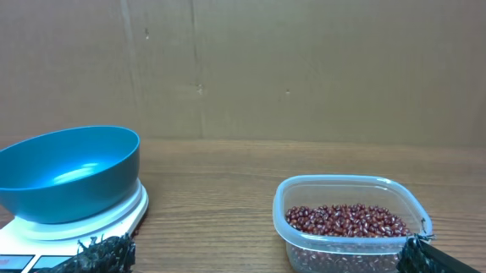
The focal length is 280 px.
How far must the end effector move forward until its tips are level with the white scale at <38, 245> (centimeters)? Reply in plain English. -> Counting only the direction the gripper points, the white scale at <38, 245> is ahead of the jaw tips by 16.1 centimeters.
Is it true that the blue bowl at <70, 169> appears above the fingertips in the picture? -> Yes.
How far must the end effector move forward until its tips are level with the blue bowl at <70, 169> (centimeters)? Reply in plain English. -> Counting only the direction the gripper points, the blue bowl at <70, 169> is ahead of the jaw tips by 28.2 centimeters.
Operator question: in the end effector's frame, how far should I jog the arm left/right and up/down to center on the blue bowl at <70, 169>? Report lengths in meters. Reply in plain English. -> To center the blue bowl at <70, 169> on the tool axis, the gripper moves 0.295 meters left and 0.122 meters down.
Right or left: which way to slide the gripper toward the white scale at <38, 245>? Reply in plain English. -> In this image, the white scale at <38, 245> sits on the gripper's left.
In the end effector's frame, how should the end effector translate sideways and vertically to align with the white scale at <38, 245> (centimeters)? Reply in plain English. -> To line the gripper up with the white scale at <38, 245> in its own frame, it should move 26.0 centimeters left and 15.3 centimeters down.
